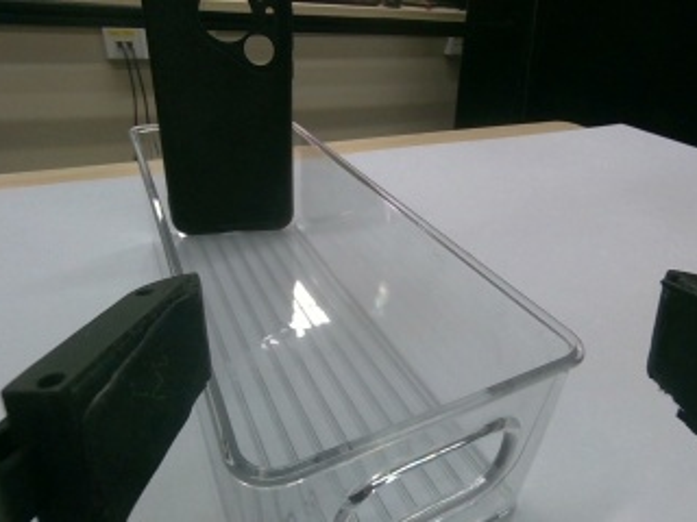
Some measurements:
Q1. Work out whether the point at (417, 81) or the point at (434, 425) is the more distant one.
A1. the point at (417, 81)

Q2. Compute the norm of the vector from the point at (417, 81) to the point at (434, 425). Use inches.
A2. around 74.2 in

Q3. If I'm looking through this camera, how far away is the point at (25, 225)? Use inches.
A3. around 12.9 in

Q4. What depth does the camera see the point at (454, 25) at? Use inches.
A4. around 52.6 in

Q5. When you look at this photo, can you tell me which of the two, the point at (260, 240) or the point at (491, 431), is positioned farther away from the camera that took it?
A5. the point at (260, 240)

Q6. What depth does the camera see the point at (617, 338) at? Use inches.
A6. around 9.9 in

